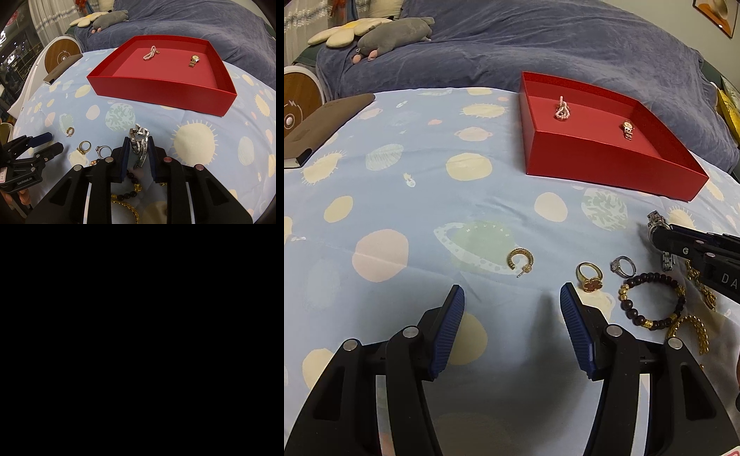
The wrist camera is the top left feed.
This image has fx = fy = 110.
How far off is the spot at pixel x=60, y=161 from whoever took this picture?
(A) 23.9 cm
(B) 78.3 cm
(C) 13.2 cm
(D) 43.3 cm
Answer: (C) 13.2 cm
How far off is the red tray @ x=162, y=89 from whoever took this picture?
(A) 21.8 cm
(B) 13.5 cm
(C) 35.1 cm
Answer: (B) 13.5 cm
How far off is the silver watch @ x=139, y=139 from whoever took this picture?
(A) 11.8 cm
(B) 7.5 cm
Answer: (A) 11.8 cm
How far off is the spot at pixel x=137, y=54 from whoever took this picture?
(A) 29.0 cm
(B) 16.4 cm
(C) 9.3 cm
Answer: (A) 29.0 cm
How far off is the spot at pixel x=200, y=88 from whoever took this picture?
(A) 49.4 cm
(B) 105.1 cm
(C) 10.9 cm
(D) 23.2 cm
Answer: (C) 10.9 cm
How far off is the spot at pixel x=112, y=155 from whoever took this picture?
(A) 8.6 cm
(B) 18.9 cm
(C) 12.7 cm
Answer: (A) 8.6 cm
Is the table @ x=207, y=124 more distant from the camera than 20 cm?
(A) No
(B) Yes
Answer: (A) No
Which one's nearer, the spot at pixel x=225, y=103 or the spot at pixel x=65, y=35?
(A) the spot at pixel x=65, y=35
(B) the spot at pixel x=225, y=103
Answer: (B) the spot at pixel x=225, y=103
